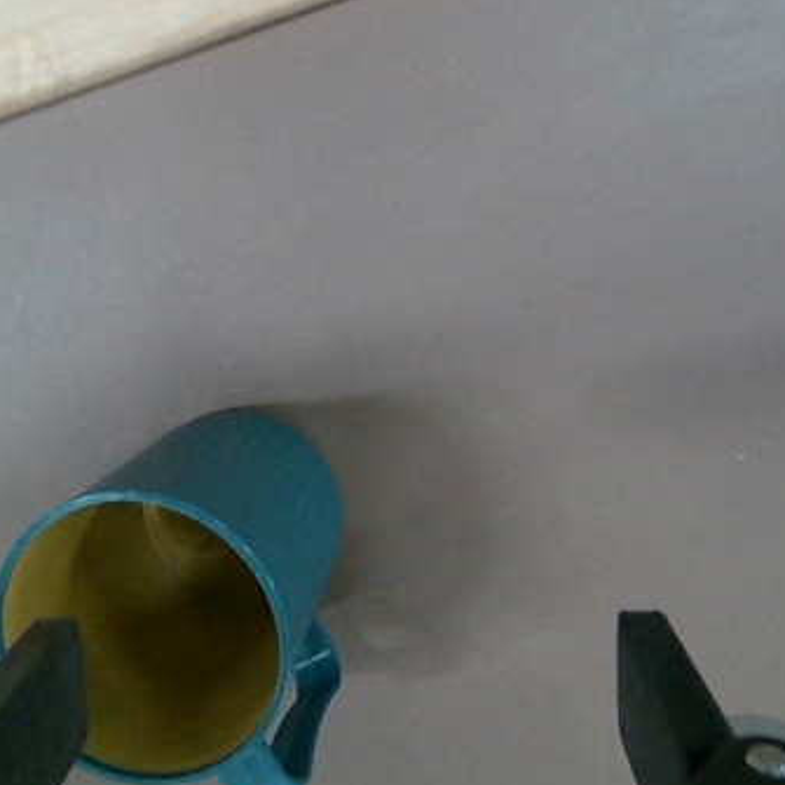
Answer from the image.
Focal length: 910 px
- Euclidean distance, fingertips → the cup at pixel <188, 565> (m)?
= 0.181
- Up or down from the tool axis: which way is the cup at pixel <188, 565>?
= down
